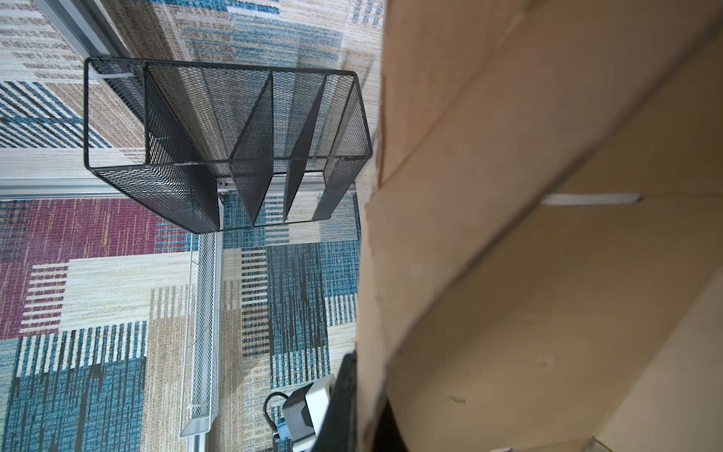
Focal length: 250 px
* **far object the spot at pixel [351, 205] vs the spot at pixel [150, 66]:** The spot at pixel [351, 205].
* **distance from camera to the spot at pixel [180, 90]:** 32.2 centimeters.
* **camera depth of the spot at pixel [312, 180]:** 71.7 centimeters.
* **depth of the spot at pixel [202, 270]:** 60.1 centimeters.
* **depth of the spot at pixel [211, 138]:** 51.6 centimeters.
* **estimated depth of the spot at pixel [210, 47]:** 34.4 centimeters.
